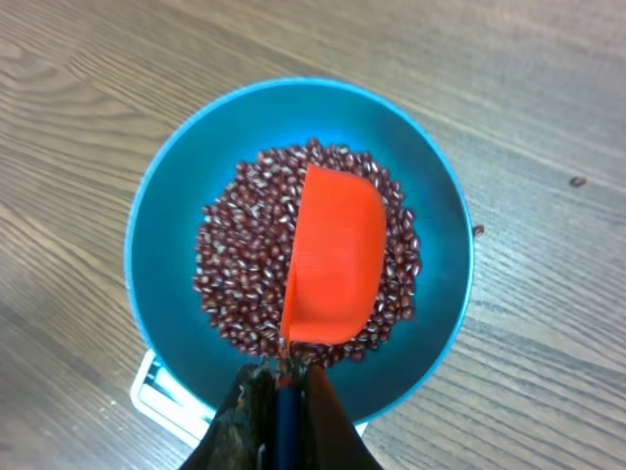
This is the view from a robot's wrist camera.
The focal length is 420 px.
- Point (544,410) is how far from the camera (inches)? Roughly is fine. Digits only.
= 11
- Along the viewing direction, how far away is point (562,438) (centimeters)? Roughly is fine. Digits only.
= 27
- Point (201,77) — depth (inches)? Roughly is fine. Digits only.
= 13
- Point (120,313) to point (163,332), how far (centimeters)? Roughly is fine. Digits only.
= 12
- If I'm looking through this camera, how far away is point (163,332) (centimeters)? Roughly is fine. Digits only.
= 22
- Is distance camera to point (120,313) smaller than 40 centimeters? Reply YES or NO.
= YES
